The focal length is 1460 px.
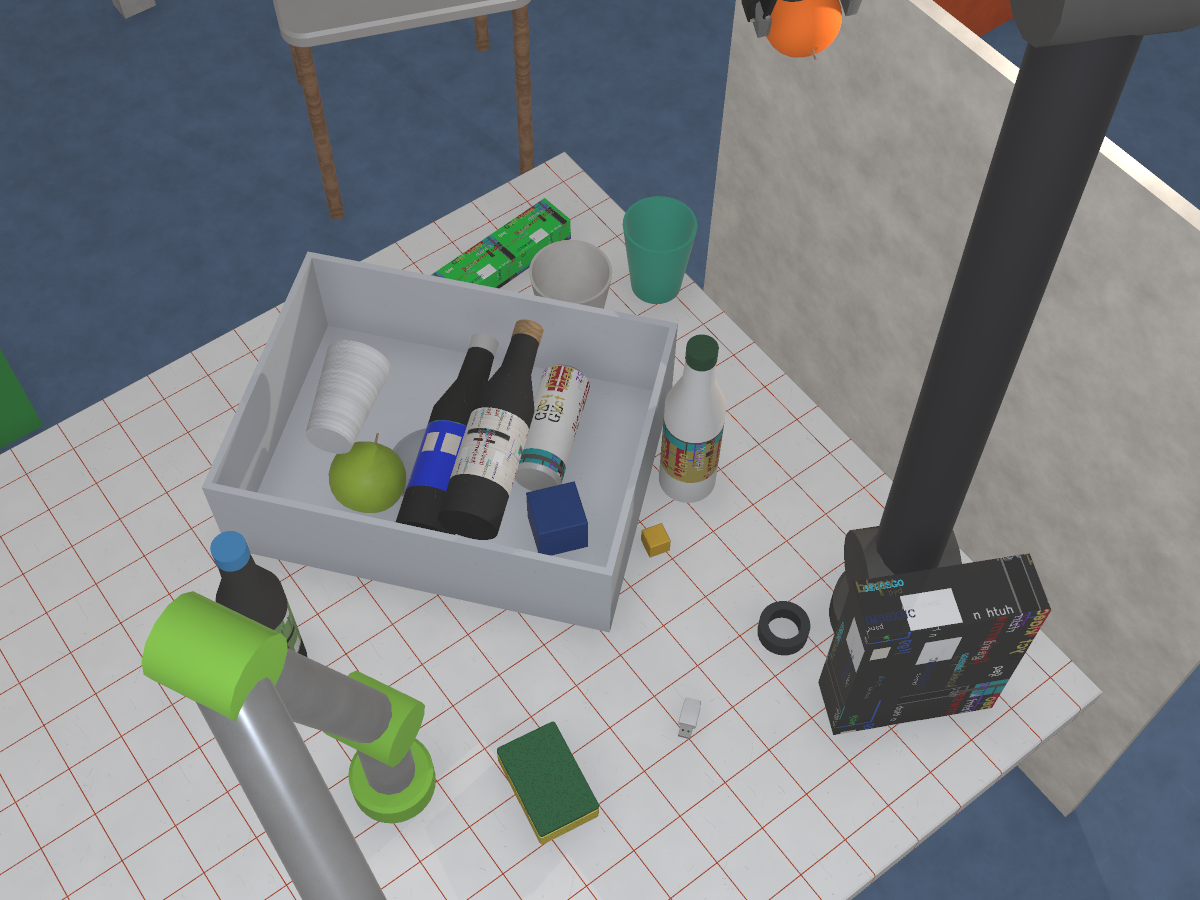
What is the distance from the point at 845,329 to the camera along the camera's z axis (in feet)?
6.569

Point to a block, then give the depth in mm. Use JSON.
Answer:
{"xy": [655, 540], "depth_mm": 1476}

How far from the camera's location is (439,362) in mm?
1616

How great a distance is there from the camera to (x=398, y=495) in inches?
57.46

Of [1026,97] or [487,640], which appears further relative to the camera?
[487,640]

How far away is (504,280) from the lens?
1.672 m

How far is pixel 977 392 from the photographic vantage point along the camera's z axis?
1.091 metres

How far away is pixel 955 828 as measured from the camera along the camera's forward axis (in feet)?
7.200

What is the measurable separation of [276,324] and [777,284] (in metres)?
0.843

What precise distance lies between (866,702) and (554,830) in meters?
0.305

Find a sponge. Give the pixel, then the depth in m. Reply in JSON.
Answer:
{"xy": [548, 782], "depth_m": 1.332}

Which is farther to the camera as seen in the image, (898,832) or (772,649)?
(772,649)

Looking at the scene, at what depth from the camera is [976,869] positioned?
2162 mm

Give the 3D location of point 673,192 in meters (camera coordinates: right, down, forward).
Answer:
(0.144, -0.506, 2.875)

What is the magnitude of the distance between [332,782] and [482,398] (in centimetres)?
39.3

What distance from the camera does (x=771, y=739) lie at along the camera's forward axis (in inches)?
54.60

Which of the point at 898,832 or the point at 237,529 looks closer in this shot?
the point at 898,832

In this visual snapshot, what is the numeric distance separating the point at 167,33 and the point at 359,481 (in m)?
2.022

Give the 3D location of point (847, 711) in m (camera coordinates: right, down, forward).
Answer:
(0.227, 0.240, 1.342)
